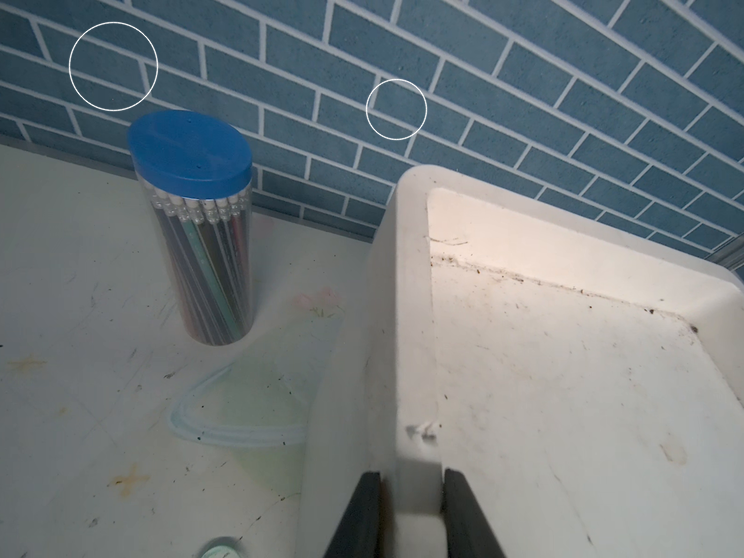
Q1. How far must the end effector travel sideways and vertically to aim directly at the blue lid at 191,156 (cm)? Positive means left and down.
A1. 13.9, -7.4

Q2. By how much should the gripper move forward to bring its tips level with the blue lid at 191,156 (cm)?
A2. 15.2

